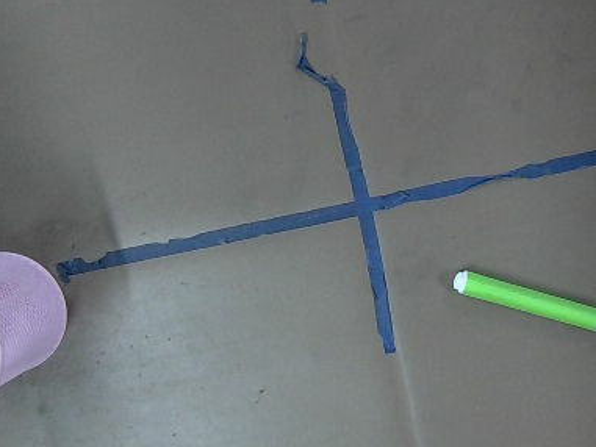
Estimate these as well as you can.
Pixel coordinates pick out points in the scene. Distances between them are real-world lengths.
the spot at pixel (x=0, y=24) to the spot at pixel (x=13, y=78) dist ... 3.5 cm
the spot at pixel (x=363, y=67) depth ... 47.1 cm
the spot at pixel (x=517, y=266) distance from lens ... 47.1 cm
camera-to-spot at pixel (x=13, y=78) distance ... 49.5 cm
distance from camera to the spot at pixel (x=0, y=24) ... 49.2 cm
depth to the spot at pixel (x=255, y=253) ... 48.8 cm
